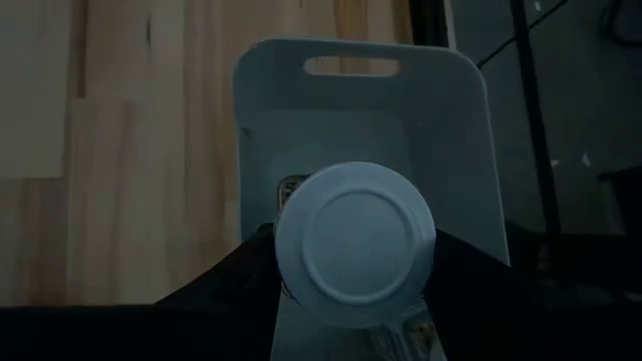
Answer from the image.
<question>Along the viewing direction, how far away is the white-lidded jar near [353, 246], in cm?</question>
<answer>9.0 cm.</answer>
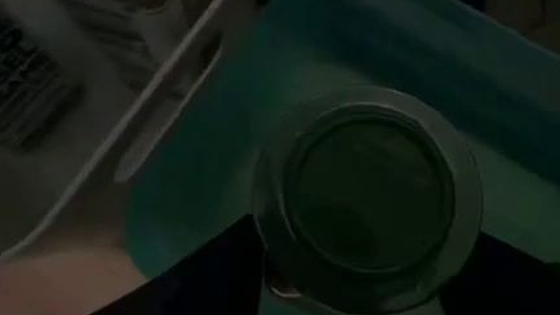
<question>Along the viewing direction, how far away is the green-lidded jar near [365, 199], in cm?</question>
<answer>7.9 cm.</answer>
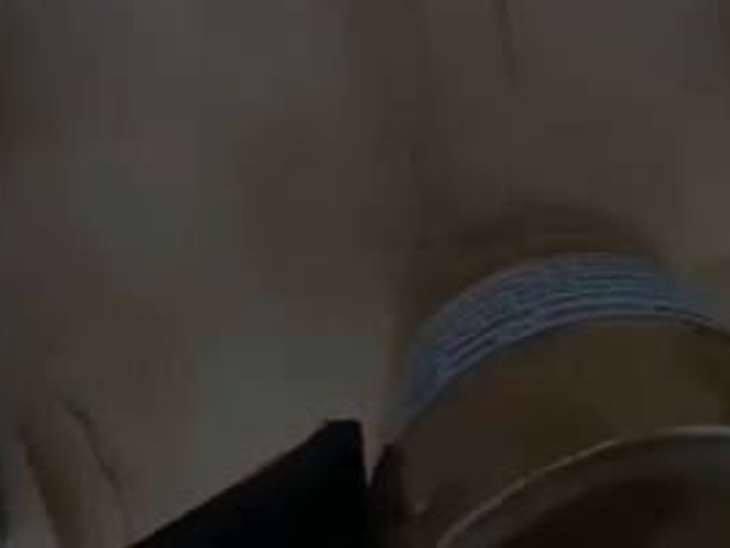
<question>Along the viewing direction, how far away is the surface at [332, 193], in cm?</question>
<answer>17.6 cm.</answer>
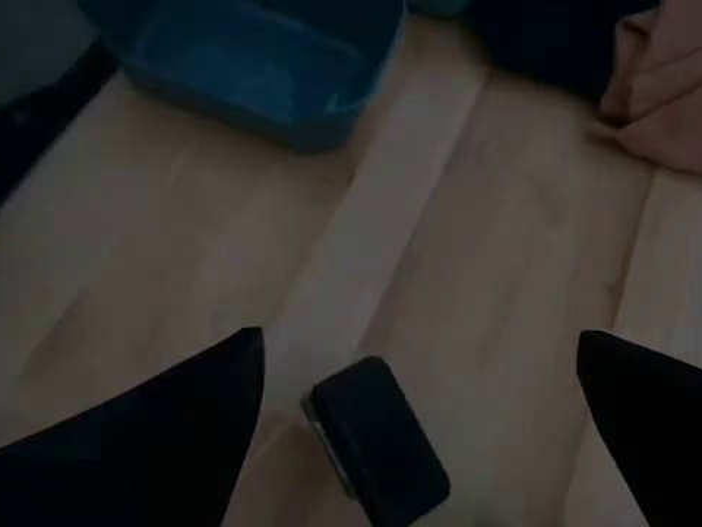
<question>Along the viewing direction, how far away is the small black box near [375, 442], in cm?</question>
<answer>16.8 cm.</answer>
